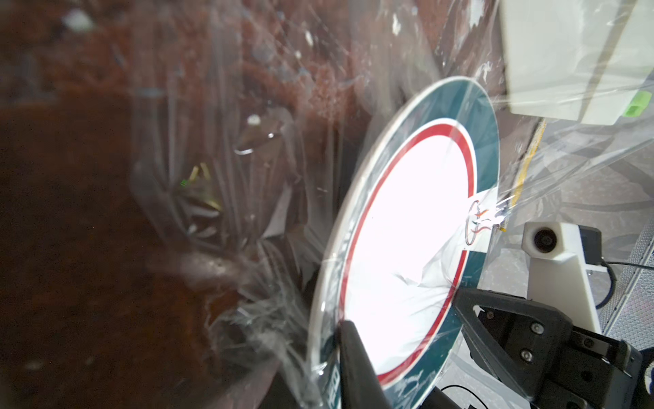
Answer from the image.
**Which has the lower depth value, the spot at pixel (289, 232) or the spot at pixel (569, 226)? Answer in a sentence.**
Pretty sure it's the spot at pixel (289, 232).

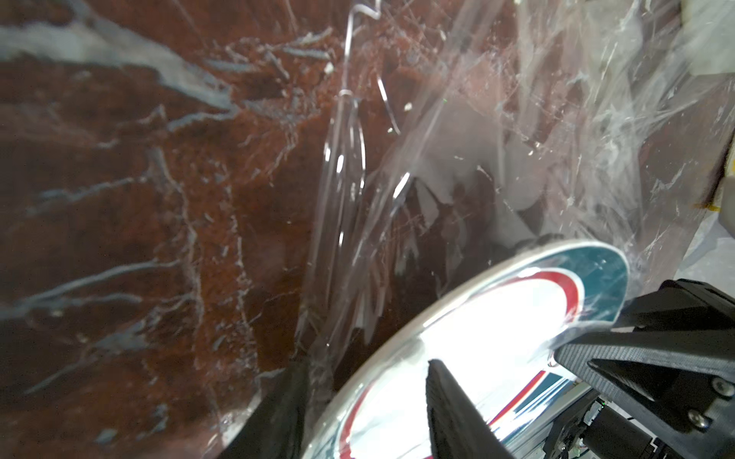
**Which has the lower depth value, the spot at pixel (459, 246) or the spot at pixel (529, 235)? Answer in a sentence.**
Pretty sure it's the spot at pixel (459, 246).

